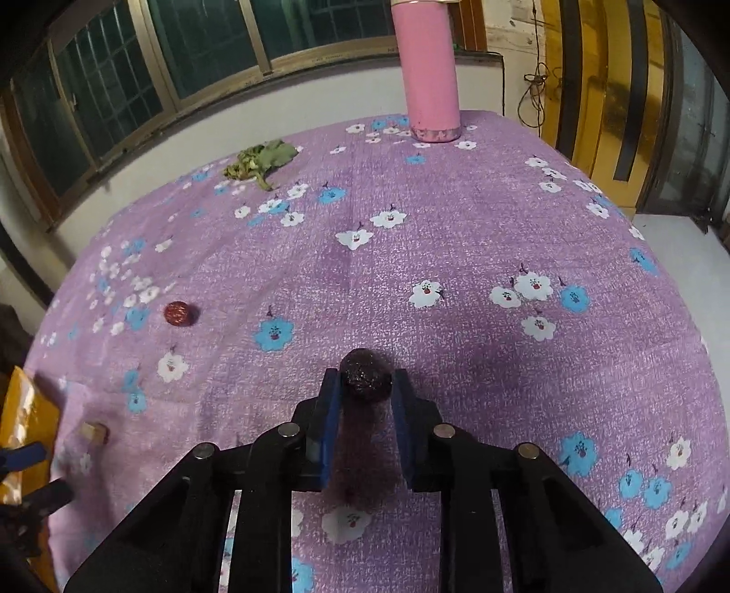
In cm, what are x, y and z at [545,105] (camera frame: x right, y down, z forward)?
(75.4, -82.1, 75.1)

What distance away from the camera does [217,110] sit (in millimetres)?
786

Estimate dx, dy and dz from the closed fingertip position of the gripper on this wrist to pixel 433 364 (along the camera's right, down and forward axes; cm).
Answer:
(3.3, -0.7, 0.1)

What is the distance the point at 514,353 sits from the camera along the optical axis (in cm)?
12.4

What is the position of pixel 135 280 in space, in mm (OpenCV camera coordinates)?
(-253, -27, 236)

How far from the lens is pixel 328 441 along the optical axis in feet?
0.26

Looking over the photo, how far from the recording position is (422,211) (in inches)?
8.13

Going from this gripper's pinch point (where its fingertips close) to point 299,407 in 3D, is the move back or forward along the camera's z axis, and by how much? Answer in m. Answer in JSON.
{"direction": "back", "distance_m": 0.036}

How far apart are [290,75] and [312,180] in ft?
2.82

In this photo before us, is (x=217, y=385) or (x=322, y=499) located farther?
(x=217, y=385)

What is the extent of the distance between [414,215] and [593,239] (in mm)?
144

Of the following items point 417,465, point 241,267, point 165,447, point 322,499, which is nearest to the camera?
point 417,465

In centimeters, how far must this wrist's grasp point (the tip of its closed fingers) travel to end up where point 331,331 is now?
3.6

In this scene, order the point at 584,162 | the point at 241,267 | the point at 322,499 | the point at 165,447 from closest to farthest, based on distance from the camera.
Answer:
1. the point at 322,499
2. the point at 165,447
3. the point at 241,267
4. the point at 584,162

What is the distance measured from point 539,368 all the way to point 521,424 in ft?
0.10

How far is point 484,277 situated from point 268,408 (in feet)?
0.46

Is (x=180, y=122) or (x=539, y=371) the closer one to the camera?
(x=539, y=371)

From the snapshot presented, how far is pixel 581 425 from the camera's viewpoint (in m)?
0.09

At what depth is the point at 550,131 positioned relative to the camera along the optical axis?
810 mm

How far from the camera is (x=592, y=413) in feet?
0.31

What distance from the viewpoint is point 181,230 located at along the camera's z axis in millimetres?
274

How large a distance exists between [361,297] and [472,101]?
43.77 inches

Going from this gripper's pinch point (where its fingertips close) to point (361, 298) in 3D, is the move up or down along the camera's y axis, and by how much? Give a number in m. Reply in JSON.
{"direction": "up", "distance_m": 0.040}

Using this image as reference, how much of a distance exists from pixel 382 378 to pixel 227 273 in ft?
0.50

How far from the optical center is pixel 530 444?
2.64 inches

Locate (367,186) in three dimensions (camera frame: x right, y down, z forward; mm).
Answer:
(4, -109, 244)

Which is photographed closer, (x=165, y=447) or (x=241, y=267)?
(x=165, y=447)
